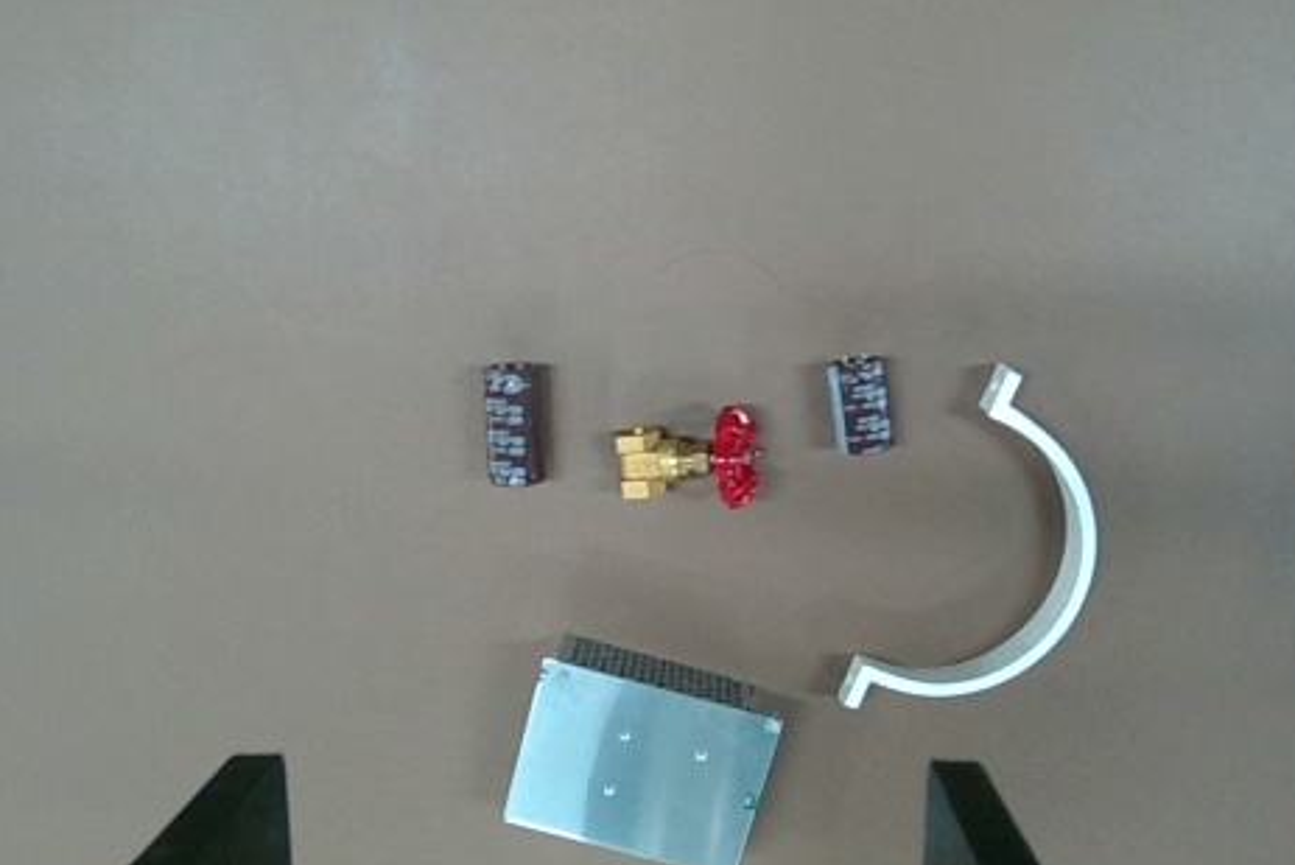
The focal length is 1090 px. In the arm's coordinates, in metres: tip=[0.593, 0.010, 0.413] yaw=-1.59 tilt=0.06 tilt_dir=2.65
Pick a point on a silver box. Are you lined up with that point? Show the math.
Silver box: at (644, 760)
Spot straight below the gripper: (677, 416)
Gap right in the picture: about -0.020 m
Gap up in the picture: about -0.179 m
Picture right, in the arm's axes = (cos(yaw), sin(yaw)) = (cos(-1.59), sin(-1.59)) = (-0.019, -1.000)
Picture up, in the arm's axes = (-sin(yaw), cos(yaw)) = (1.000, -0.019)
Move = gap right * picture right + gap up * picture up = -0.020 * (-0.019, -1.000) + (-0.179) * (1.000, -0.019) = (-0.179, 0.023) m
Target = tip + move = (0.593, 0.010) + (-0.179, 0.023) = (0.414, 0.033) m
Distance to move = sqrt((-0.179)^2 + 0.023^2) = 0.180 m
Lined up (within 0.02 m)? 0.180 >= 0.02, so no
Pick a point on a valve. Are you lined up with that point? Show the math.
Valve: at (655, 460)
Spot straight below the gripper: (677, 416)
Gap right in the picture: about -0.011 m
Gap up in the picture: about -0.018 m
Picture right, in the arm's axes = (cos(yaw), sin(yaw)) = (cos(-1.59), sin(-1.59)) = (-0.019, -1.000)
Picture up, in the arm's axes = (-sin(yaw), cos(yaw)) = (1.000, -0.019)
Move = gap right * picture right + gap up * picture up = -0.011 * (-0.019, -1.000) + (-0.018) * (1.000, -0.019) = (-0.018, 0.011) m
Target = tip + move = (0.593, 0.010) + (-0.018, 0.011) = (0.575, 0.021) m
Distance to move = sqrt((-0.018)^2 + 0.011^2) = 0.021 m
Lined up (within 0.02 m)? 0.021 >= 0.02, so no
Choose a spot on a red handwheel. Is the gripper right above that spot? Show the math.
Red handwheel: at (737, 452)
Spot straight below the gripper: (677, 416)
Gap right in the picture: about 0.031 m
Gap up in the picture: about -0.012 m
Picture right, in the arm's axes = (cos(yaw), sin(yaw)) = (cos(-1.59), sin(-1.59)) = (-0.019, -1.000)
Picture up, in the arm's axes = (-sin(yaw), cos(yaw)) = (1.000, -0.019)
Move = gap right * picture right + gap up * picture up = 0.031 * (-0.019, -1.000) + (-0.012) * (1.000, -0.019) = (-0.013, -0.031) m
Target = tip + move = (0.593, 0.010) + (-0.013, -0.031) = (0.580, -0.021) m
Distance to move = sqrt((-0.013)^2 + (-0.031)^2) = 0.034 m
Lined up (within 0.02 m)? 0.034 >= 0.02, so no
